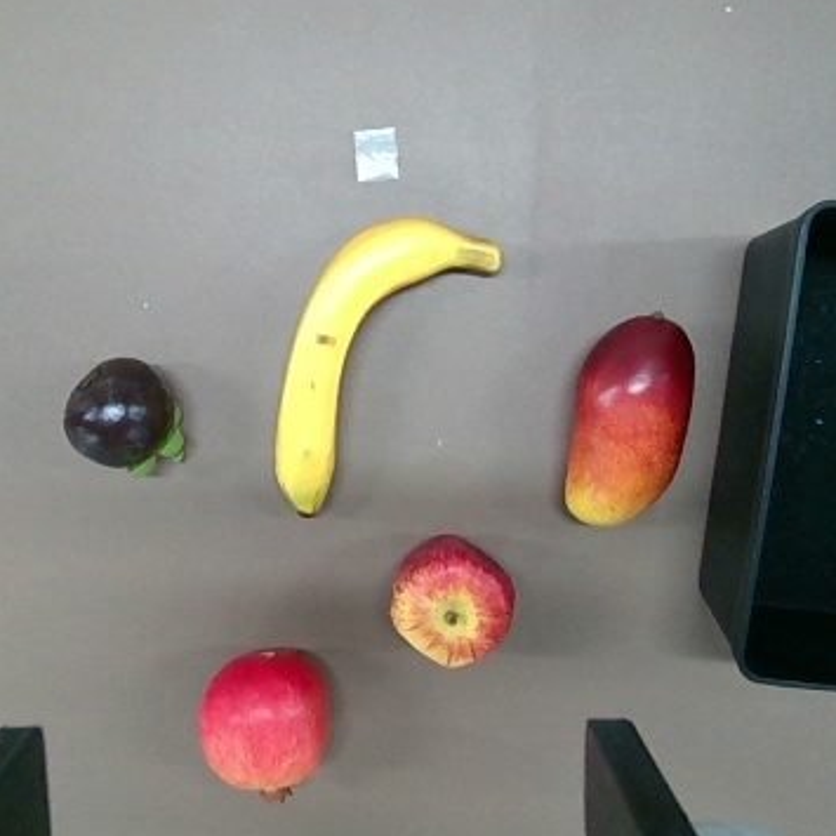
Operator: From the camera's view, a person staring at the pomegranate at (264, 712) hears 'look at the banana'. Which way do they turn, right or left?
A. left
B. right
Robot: B
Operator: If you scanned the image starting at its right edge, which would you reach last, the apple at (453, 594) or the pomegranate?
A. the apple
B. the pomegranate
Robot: B
